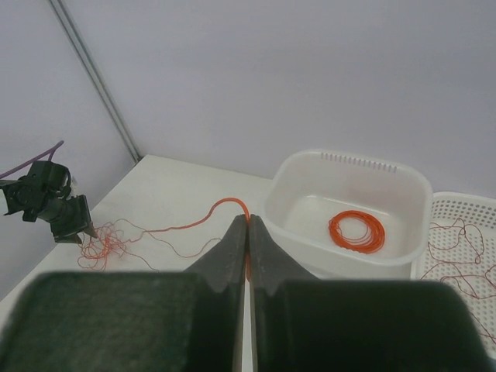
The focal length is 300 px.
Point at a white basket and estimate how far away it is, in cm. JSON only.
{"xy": [318, 184], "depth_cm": 84.5}
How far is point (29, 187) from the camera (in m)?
0.591
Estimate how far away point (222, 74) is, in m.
0.763
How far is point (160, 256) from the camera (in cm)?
81.9
